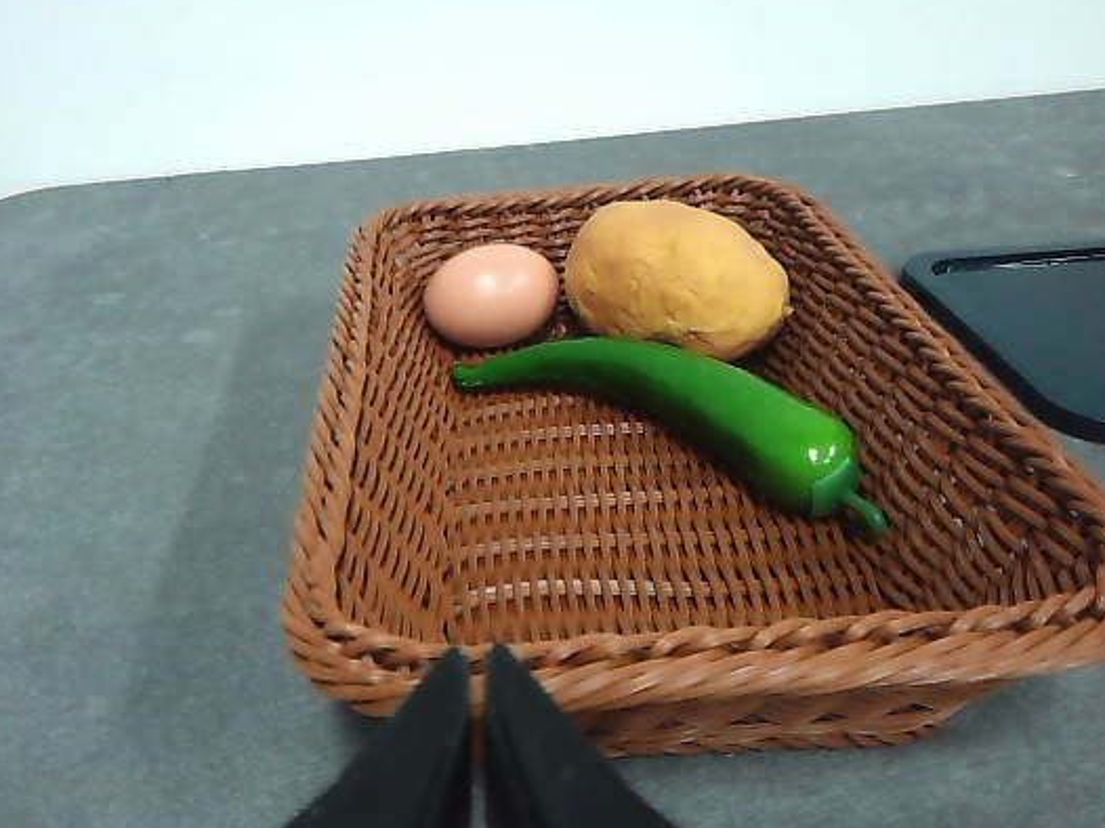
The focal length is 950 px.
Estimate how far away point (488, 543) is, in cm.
31.2
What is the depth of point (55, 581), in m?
0.323
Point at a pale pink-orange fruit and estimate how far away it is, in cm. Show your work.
Position in the image: (488, 293)
Endpoints: (423, 297), (557, 297)
Size in pixels = 557 - 423 = 134 px
Actual size ≈ 5.7 cm
Distance = focal length * actual size / size in pixels = 950 * 5.7 / 134 = 40.4 cm
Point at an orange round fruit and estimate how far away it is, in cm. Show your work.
Position in the image: (677, 278)
Endpoints: (568, 252), (790, 300)
Size in pixels = sqrt((790 - 568)^2 + (300 - 252)^2) = 227 px
Actual size ≈ 9.0 cm
Distance = focal length * actual size / size in pixels = 950 * 9.0 / 227 = 37.7 cm
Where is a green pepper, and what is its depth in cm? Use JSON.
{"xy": [694, 408], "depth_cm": 32.5}
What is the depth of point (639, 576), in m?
0.293
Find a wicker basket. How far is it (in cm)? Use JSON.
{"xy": [423, 572], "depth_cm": 28.6}
